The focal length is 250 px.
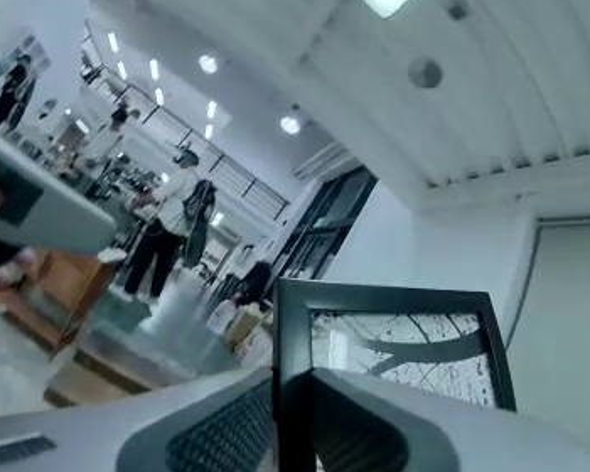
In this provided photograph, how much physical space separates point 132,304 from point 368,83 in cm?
293.9

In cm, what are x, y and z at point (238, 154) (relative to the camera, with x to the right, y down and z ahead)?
(-130.2, -189.6, 565.1)

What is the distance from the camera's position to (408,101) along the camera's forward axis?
71.88 inches

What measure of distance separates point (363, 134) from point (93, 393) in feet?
9.293

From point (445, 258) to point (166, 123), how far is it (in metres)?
6.332

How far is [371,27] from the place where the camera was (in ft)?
4.704

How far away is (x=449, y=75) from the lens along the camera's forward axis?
4.685 feet

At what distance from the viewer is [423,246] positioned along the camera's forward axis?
231.5 cm

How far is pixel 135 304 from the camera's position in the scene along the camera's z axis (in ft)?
7.345

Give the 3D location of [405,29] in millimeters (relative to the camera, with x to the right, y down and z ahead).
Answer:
(720, -1346, 1320)

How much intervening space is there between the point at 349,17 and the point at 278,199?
4588 mm

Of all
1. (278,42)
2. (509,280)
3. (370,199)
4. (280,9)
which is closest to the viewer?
(509,280)

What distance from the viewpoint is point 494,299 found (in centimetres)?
142.7

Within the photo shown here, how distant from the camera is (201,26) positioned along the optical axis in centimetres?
181.9

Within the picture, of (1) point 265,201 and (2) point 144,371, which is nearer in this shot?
(2) point 144,371

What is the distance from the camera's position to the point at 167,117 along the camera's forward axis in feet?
17.984

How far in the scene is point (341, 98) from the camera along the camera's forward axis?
215.8cm

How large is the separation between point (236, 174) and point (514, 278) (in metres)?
5.387

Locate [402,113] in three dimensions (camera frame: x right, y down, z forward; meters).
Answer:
(0.916, -1.048, 1.970)

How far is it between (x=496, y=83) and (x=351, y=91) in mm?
1170

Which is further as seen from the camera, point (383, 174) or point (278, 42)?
point (383, 174)

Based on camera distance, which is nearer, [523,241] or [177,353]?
[523,241]

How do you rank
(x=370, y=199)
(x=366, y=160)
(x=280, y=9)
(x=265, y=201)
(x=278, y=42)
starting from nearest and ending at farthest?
(x=280, y=9), (x=278, y=42), (x=366, y=160), (x=370, y=199), (x=265, y=201)
